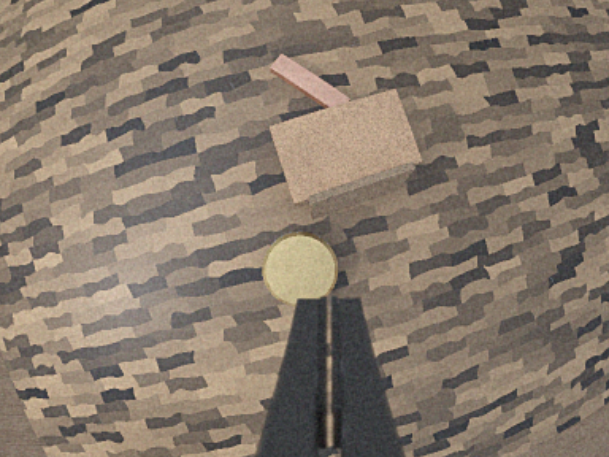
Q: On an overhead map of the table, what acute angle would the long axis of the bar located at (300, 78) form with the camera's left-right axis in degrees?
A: 35°
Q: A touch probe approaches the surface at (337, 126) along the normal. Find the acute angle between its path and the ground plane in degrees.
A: 90°
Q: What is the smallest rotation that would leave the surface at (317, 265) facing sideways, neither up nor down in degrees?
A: 90°
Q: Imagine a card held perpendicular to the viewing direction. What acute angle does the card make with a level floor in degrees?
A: 2°
